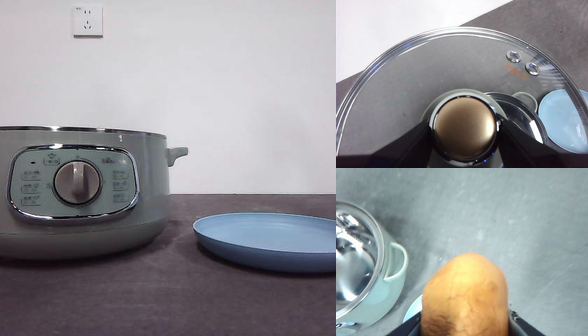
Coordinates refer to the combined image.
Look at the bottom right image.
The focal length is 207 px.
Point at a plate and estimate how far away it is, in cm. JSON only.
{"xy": [412, 307], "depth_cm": 44.4}
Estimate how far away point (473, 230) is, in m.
0.520
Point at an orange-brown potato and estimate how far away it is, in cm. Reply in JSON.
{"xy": [465, 290], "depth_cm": 9.6}
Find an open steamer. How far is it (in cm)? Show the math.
Location: (382, 295)
Edge pixels: (361, 208), (361, 328)
Size in the image = 328 - 208 = 120 px
Actual size ≈ 22.5 cm
Distance = focal length * actual size / size in the image = 207 * 22.5 / 120 = 38.8 cm
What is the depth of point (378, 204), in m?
0.548
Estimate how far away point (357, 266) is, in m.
0.466
